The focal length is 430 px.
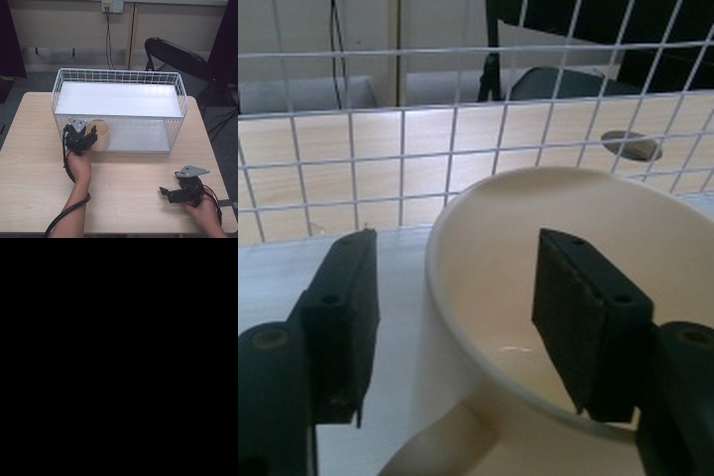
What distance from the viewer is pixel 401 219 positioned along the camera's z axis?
0.799 feet

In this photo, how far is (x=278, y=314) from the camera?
7.37 inches

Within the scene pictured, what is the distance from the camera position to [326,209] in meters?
0.258

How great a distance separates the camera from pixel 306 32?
159.3 cm

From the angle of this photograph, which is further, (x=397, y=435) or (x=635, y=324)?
(x=397, y=435)

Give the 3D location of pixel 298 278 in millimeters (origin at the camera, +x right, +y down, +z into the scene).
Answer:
(-88, 20, 204)

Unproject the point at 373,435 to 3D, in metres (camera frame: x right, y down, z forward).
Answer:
(-0.038, 0.073, 0.156)

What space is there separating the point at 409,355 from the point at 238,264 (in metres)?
0.101

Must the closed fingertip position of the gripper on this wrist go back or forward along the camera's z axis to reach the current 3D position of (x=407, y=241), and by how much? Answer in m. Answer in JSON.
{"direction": "forward", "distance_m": 0.122}

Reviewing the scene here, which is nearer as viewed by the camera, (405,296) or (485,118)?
(405,296)

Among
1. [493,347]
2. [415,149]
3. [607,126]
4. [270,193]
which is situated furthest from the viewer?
[607,126]

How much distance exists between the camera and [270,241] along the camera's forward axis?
0.231 metres

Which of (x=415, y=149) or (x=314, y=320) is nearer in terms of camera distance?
(x=314, y=320)

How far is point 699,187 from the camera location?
1.084 feet

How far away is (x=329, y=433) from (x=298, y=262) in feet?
0.300

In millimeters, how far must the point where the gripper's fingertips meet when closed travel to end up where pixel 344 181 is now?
198

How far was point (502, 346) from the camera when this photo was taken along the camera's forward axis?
0.185 metres

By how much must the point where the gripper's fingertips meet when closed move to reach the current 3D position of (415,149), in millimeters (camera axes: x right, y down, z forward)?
(-41, -76, 216)

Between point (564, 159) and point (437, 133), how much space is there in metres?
0.103

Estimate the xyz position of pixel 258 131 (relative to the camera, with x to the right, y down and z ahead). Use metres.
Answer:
(-0.174, -0.085, 0.325)

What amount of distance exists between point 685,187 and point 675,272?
0.628 ft

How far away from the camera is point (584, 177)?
16.3 centimetres

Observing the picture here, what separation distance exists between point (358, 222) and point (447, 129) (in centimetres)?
15.3

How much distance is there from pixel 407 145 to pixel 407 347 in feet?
0.627

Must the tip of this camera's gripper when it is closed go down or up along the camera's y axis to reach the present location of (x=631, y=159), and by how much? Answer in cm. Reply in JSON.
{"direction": "up", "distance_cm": 7.1}

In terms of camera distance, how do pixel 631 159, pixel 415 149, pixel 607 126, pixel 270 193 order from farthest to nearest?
pixel 607 126
pixel 631 159
pixel 415 149
pixel 270 193

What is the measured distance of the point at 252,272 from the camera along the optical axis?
0.203 metres
